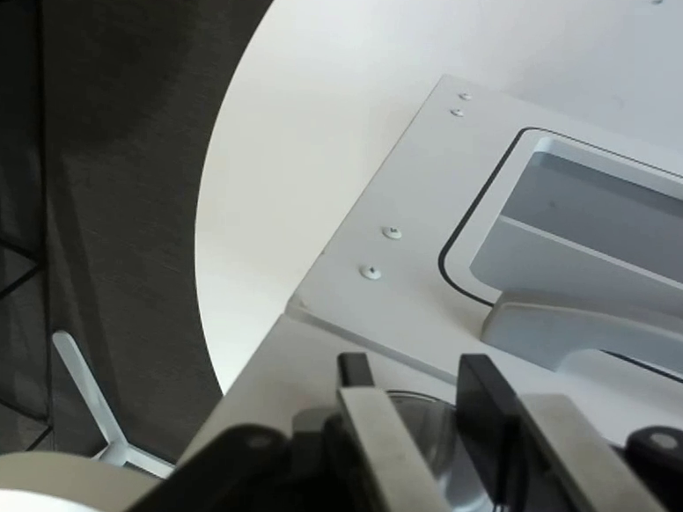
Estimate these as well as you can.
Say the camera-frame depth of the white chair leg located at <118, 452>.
226.7cm

